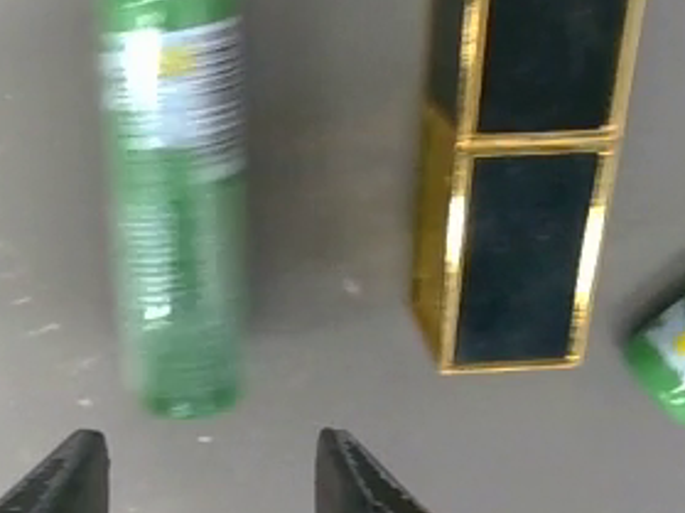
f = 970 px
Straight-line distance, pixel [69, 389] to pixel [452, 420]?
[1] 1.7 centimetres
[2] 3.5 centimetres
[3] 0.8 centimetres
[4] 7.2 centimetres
[4] 7.2 centimetres
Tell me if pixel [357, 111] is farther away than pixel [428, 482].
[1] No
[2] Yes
[1] No
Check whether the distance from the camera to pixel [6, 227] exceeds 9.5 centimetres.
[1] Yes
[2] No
[1] Yes
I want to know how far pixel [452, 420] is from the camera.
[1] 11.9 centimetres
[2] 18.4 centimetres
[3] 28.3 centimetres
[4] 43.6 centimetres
[2] 18.4 centimetres
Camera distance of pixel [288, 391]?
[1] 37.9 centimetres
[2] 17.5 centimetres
[2] 17.5 centimetres
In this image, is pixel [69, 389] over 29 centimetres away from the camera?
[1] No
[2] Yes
[1] No
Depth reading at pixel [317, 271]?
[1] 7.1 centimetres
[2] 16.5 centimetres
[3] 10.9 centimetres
[2] 16.5 centimetres
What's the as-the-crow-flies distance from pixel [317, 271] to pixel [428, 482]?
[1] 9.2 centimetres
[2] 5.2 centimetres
[2] 5.2 centimetres
